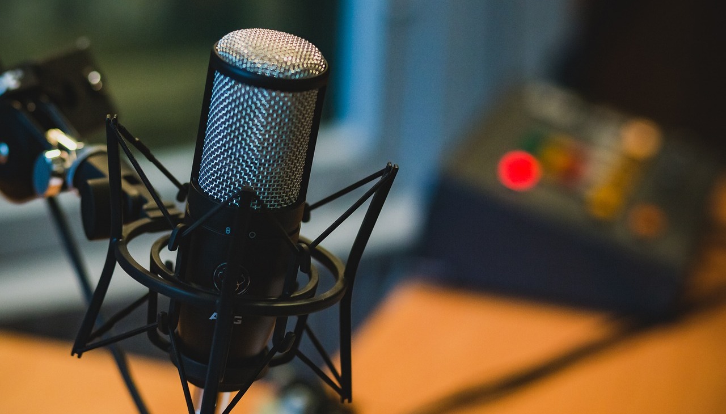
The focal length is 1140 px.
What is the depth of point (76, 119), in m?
0.683
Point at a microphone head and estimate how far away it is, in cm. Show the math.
Position in the image: (261, 116)
Opposite edges: (253, 206), (274, 30)
Apparent size = sqrt((274 - 253)**2 + (206 - 30)**2) = 177 px
Physical size ~ 7.6 cm
Distance = focal length * physical size / apparent size = 1140 * 7.6 / 177 = 48.9 cm
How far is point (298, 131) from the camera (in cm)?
49.7
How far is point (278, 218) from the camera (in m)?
0.514
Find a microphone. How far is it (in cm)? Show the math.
Position in the image: (257, 163)
Opposite edges: (222, 389), (274, 32)
Apparent size = sqrt((274 - 222)**2 + (389 - 32)**2) = 361 px
Physical size ~ 15.9 cm
Distance = focal length * physical size / apparent size = 1140 * 15.9 / 361 = 50.2 cm
